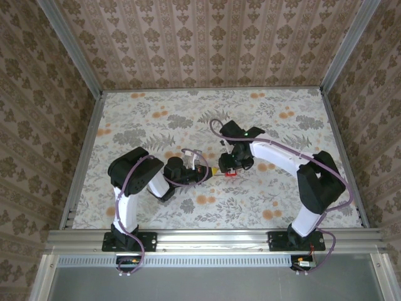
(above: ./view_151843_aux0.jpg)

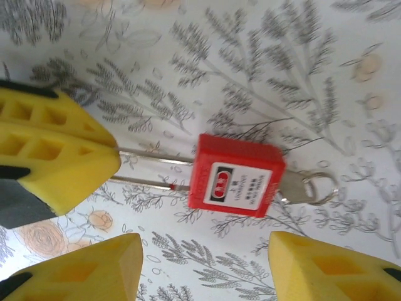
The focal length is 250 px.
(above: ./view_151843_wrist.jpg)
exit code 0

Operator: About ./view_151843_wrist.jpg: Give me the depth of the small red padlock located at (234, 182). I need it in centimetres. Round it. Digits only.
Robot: 13
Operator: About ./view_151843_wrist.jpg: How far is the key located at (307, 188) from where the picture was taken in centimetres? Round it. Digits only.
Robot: 15
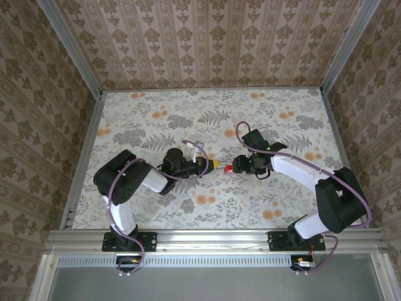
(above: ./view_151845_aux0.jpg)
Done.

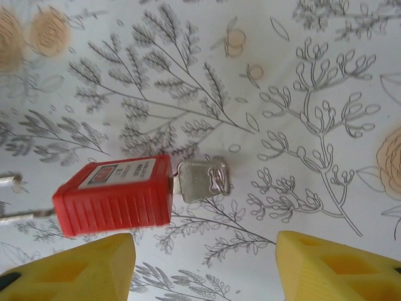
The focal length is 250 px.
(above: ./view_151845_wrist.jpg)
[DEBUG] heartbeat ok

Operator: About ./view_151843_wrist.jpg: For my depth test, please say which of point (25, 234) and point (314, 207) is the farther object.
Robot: point (25, 234)
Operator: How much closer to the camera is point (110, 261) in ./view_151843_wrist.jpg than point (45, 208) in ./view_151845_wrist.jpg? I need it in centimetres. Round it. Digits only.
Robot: 11
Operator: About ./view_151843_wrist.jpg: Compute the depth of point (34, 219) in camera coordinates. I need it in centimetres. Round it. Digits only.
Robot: 12
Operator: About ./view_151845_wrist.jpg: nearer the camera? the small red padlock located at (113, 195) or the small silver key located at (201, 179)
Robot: small red padlock
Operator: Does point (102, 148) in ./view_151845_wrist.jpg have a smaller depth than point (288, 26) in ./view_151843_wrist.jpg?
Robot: No
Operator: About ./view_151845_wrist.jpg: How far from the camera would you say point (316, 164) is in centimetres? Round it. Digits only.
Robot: 13
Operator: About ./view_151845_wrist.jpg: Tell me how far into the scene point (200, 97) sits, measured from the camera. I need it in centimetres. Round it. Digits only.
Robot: 14
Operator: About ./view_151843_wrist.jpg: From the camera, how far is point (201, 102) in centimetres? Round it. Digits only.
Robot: 14
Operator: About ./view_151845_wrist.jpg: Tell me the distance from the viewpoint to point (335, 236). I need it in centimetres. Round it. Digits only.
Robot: 13
